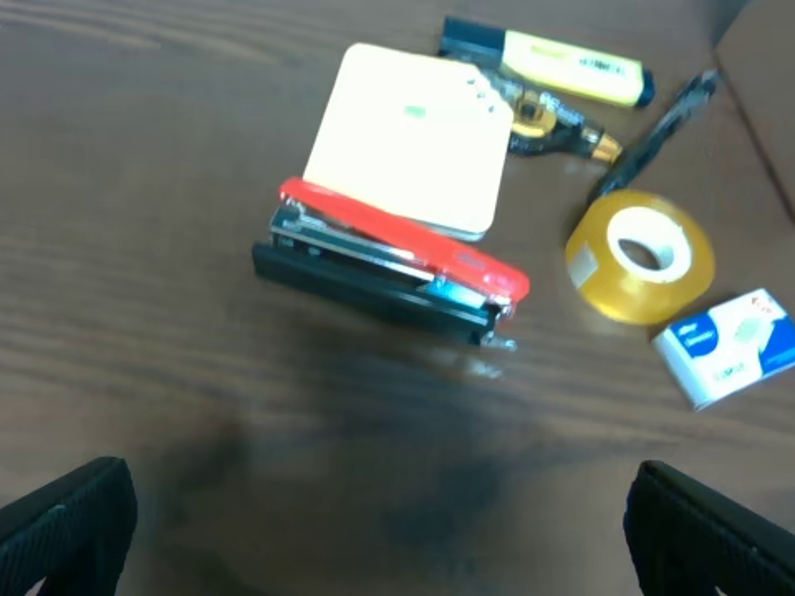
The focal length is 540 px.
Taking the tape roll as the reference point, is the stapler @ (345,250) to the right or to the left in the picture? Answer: left
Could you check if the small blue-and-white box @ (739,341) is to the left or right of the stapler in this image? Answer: right
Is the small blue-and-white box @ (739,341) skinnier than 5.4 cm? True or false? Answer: true
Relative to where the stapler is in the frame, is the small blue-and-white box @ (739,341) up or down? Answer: down
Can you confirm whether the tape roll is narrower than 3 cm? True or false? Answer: false
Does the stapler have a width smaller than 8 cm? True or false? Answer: true
